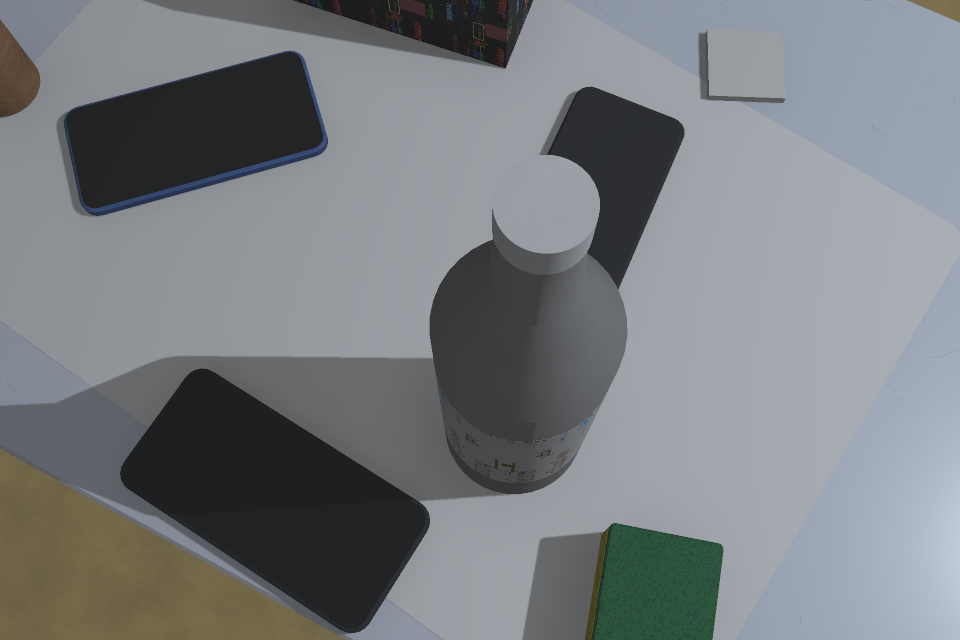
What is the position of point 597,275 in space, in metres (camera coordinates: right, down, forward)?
(0.042, -0.016, 0.378)

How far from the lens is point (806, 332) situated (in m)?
0.594

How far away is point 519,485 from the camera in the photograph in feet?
1.763

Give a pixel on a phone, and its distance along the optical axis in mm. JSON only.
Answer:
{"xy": [194, 132], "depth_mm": 624}

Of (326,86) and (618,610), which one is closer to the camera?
(618,610)

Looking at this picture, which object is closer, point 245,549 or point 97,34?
point 245,549

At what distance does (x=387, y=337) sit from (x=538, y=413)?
22.3 cm

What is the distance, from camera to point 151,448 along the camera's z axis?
566 mm

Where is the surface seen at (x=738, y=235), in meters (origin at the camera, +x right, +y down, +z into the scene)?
(0.151, -0.049, 0.612)

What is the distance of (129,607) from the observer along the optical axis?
57.46 inches

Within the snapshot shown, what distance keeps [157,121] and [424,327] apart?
205 mm

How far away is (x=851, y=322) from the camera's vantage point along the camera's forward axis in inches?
23.47

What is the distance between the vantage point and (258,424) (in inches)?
22.45

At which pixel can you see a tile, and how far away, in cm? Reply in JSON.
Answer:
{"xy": [745, 66], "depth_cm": 64.0}

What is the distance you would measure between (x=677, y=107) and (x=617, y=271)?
117 mm

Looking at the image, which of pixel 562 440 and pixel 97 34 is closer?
pixel 562 440

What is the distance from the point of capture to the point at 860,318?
23.50 inches

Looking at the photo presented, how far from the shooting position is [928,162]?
2.056ft

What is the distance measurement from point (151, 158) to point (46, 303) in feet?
0.339
